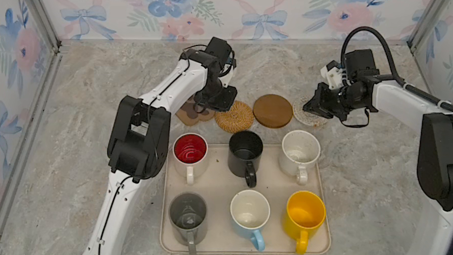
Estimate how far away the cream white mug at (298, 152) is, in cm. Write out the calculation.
Actual size: about 11.6 cm
Edge pixels: (286, 172), (310, 132)
Size in pixels = sqrt((310 - 286)^2 + (172 - 132)^2) = 47 px
Focal length: about 380 px
Depth = focal length * actual size / size in pixels = 380 * 11.6 / 47 = 93.8 cm
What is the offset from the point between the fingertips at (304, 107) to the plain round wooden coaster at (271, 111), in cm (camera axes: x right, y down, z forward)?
-7.8, 1.4, 5.9
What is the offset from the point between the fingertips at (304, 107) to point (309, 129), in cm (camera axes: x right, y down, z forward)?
1.9, 6.0, 2.7
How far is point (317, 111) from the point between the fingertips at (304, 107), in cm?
8.0
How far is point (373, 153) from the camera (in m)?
0.98
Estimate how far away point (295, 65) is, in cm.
117.4
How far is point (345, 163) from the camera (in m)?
0.96
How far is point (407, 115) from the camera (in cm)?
64.6
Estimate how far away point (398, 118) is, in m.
0.68
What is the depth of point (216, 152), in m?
0.98
